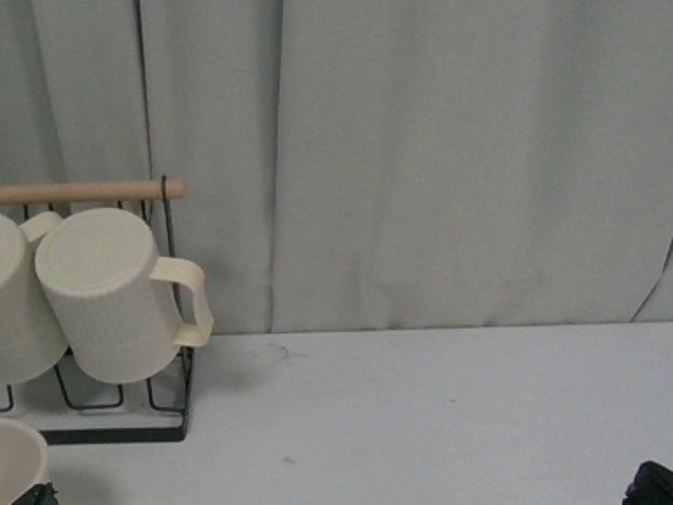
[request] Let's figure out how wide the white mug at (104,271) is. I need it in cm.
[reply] 8.8 centimetres
